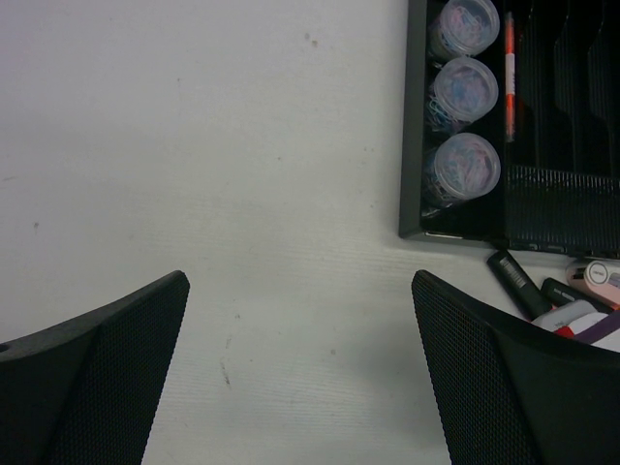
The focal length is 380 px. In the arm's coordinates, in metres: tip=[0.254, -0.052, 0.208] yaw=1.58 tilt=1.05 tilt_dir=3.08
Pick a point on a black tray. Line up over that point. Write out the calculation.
Black tray: pixel (554, 202)
Spot straight below the gripper: (275, 307)
Offset right in the picture ~ 0.285 m
Offset up in the picture ~ 0.106 m
Picture right, in the arm's axes = (cos(yaw), sin(yaw)) = (cos(1.58), sin(1.58)) = (-0.009, 1.000)
Picture up, in the arm's axes = (-sin(yaw), cos(yaw)) = (-1.000, -0.009)
Move = offset right * picture right + offset up * picture up = 0.285 * (-0.009, 1.000) + 0.106 * (-1.000, -0.009) = (-0.109, 0.284) m
Target = tip + move = (0.254, -0.052) + (-0.109, 0.284) = (0.145, 0.232) m
Length of the move = sqrt((-0.109)**2 + 0.284**2) = 0.304 m
Lined up before the move (within 0.02 m)? 0.304 >= 0.02, so no
